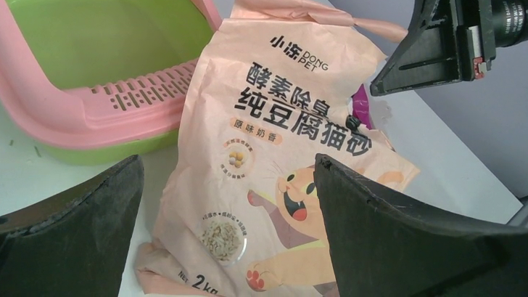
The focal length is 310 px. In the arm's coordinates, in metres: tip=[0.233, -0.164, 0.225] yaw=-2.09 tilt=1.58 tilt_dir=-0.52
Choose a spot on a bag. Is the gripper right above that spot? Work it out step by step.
Bag: at (288, 60)
Where the gripper would land: (154, 276)
Error right in the picture: about 0.077 m
Error up in the picture: about 0.158 m
Picture right, in the arm's axes = (cos(yaw), sin(yaw)) = (cos(-2.09), sin(-2.09)) = (-0.496, -0.868)
Picture up, in the arm's axes = (-sin(yaw), cos(yaw)) = (0.868, -0.496)
Move = error right * picture right + error up * picture up = 0.077 * (-0.496, -0.868) + 0.158 * (0.868, -0.496) = (0.099, -0.145) m
Target = tip + move = (0.233, -0.164) + (0.099, -0.145) = (0.332, -0.309) m
Distance to move = sqrt(0.099^2 + (-0.145)^2) = 0.176 m
Lined up (within 0.02 m)? 0.176 >= 0.02, so no
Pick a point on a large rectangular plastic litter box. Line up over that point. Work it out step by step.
Large rectangular plastic litter box: at (90, 21)
Where the gripper would land: (154, 276)
Error right in the picture: about -0.158 m
Error up in the picture: about 0.360 m
Picture right, in the arm's axes = (cos(yaw), sin(yaw)) = (cos(-2.09), sin(-2.09)) = (-0.496, -0.868)
Picture up, in the arm's axes = (-sin(yaw), cos(yaw)) = (0.868, -0.496)
Move = error right * picture right + error up * picture up = -0.158 * (-0.496, -0.868) + 0.360 * (0.868, -0.496) = (0.391, -0.041) m
Target = tip + move = (0.233, -0.164) + (0.391, -0.041) = (0.624, -0.205) m
Distance to move = sqrt(0.391^2 + (-0.041)^2) = 0.393 m
Lined up already (within 0.02 m)? 0.393 >= 0.02, so no
